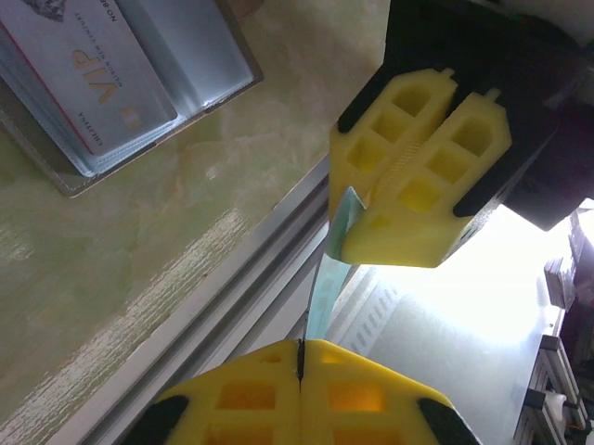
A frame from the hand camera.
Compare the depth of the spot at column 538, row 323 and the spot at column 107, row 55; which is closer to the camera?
The spot at column 107, row 55.
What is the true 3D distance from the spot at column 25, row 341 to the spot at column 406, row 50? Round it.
Around 21 cm.
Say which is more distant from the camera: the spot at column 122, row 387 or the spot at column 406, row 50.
The spot at column 122, row 387.
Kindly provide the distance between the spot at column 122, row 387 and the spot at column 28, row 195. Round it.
Around 12 cm.
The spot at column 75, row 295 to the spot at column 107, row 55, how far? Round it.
Around 13 cm.
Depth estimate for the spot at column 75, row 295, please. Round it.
Around 19 cm.
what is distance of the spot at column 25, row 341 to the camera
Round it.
Around 18 cm.
